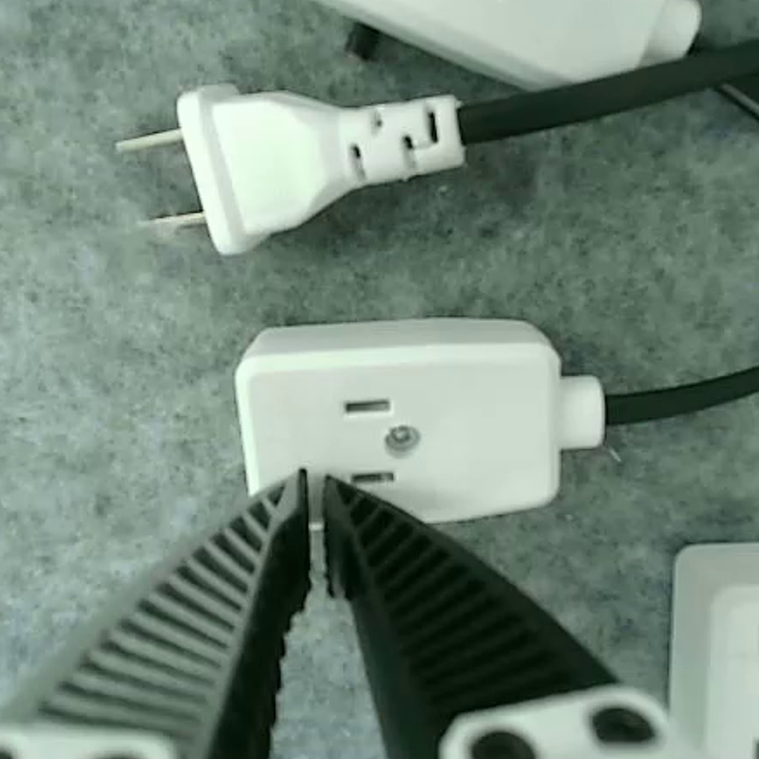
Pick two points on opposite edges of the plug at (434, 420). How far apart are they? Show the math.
Real size ≈ 5.7 cm
Opposite edges: (240, 420), (603, 420)
Size in pixels = 603 − 240 = 363 px
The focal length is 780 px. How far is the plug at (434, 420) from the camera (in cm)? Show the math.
Depth = focal length × real size / size in pixels = 780 × 5.7 / 363 = 12.2 cm
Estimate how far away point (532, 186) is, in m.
0.13
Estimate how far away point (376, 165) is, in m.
0.11
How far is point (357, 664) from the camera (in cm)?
15.1
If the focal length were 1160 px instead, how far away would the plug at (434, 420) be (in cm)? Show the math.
Depth = focal length × real size / size in pixels = 1160 × 5.7 / 363 = 18.2 cm
